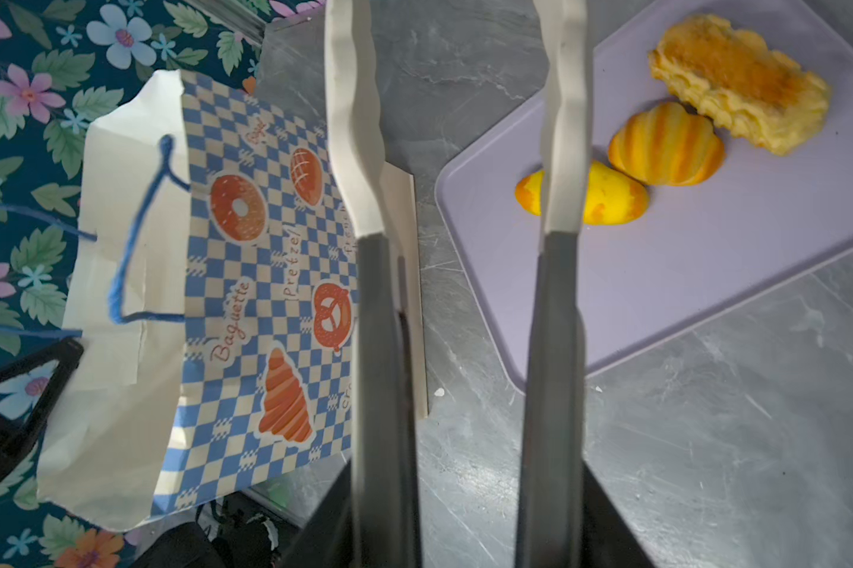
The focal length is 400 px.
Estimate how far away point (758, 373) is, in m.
0.321
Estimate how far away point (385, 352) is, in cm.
7.6
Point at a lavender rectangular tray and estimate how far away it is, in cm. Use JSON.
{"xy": [723, 238], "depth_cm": 34.6}
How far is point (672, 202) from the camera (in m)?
0.370
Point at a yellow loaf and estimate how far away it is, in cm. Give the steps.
Position in the image: (743, 85)
Edge pixels: (667, 31), (815, 134)
Span in the image = √((815 - 667)² + (134 - 31)²) = 180 px
Real span ≈ 14.1 cm
Depth = focal length × real span / span in the image = 400 × 14.1 / 180 = 31.3 cm
